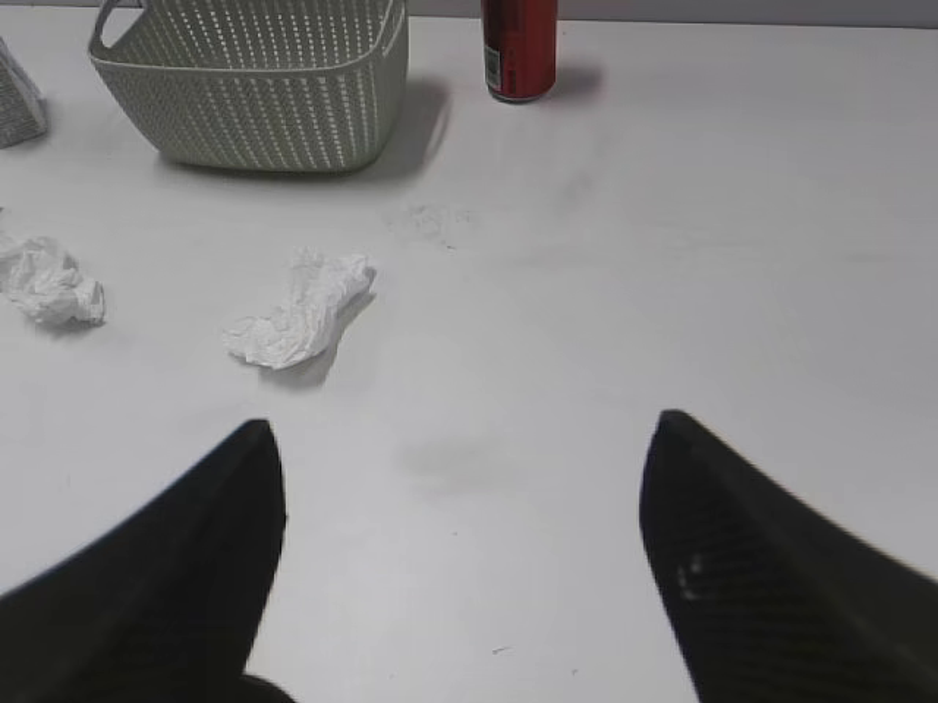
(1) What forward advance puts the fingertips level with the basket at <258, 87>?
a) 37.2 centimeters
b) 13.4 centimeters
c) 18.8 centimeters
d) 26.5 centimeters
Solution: a
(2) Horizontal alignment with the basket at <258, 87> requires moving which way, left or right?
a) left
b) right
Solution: a
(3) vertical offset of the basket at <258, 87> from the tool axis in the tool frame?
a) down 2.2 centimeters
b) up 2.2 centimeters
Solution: b
